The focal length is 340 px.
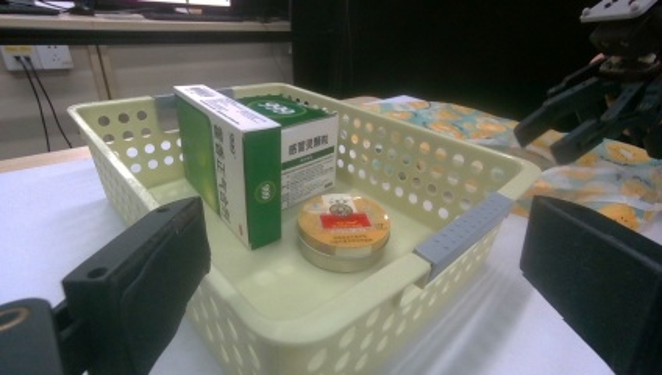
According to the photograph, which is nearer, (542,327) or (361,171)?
(542,327)

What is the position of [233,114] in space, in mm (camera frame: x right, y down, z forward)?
(-68, -51, 235)

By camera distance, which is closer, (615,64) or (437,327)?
(437,327)

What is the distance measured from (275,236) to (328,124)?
110mm

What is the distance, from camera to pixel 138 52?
1302mm

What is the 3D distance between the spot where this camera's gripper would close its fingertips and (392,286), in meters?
0.03

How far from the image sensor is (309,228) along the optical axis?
0.793ft

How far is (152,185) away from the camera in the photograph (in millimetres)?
323

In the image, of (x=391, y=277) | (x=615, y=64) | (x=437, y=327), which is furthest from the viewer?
(x=615, y=64)

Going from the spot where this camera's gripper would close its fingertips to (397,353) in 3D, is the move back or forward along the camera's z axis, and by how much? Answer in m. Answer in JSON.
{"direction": "forward", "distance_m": 0.073}

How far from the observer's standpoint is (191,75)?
1.48 m

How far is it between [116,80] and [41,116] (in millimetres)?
274

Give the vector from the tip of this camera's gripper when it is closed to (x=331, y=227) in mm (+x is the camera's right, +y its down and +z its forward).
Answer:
(-9, 21, 131)

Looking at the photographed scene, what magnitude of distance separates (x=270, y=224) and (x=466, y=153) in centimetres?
15.4

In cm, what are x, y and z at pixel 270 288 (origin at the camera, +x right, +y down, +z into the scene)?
(-4.0, 6.6, 22.3)

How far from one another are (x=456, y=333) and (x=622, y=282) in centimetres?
15.3

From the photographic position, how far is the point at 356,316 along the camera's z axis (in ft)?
0.35

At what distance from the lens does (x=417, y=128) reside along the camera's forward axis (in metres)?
0.27

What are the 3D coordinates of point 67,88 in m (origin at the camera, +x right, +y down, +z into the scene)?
(-0.935, -0.353, 1.192)

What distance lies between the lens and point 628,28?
0.883ft

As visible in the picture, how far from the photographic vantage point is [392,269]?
12.5 cm

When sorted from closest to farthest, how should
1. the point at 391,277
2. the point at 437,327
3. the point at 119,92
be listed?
the point at 391,277
the point at 437,327
the point at 119,92

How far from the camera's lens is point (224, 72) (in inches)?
62.08

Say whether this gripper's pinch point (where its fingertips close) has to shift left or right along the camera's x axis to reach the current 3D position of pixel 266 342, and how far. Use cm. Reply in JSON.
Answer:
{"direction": "left", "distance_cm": 2.9}

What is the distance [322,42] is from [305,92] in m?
1.18

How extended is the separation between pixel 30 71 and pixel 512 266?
1.47 metres

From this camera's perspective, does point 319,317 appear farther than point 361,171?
No
